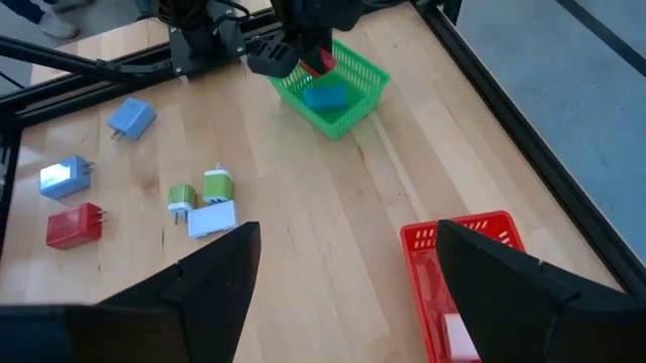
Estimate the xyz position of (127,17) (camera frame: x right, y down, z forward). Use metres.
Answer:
(-1.231, -1.032, 2.055)

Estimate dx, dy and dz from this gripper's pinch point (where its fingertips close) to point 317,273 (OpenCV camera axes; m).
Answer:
(-0.016, 0.092, 0.279)

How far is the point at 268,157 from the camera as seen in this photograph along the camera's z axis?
0.469m

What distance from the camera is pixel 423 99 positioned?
0.479m

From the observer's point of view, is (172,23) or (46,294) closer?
(46,294)

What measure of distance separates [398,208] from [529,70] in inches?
58.58

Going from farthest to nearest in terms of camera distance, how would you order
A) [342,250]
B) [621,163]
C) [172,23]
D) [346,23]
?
[621,163], [172,23], [342,250], [346,23]

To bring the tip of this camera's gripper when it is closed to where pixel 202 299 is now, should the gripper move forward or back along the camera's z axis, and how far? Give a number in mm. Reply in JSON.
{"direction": "back", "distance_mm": 43}

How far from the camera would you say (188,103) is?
537 millimetres

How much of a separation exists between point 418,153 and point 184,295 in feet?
1.361

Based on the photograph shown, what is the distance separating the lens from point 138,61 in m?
0.575

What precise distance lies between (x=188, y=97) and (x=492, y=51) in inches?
60.83

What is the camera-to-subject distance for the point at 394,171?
43.4cm

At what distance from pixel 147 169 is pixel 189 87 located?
16.0cm

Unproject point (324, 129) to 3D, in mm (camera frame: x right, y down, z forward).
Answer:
(3, -71, 456)

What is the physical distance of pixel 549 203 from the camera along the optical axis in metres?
0.388

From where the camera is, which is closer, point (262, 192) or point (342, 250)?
point (342, 250)

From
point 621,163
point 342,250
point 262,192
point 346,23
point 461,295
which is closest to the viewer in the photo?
point 461,295

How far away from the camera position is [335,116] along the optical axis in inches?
19.04

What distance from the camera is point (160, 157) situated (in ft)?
1.621

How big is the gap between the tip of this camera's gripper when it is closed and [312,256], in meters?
0.298

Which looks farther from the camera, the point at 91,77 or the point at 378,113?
the point at 91,77

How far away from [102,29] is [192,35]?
6.711 feet

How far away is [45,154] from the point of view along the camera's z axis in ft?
1.735

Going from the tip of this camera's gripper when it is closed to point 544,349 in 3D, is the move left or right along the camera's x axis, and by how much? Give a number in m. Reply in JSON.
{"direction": "right", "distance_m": 0.032}

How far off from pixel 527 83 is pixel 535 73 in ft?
0.248

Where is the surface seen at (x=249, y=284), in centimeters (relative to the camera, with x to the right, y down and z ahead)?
(-2.1, 3.0, 9.4)
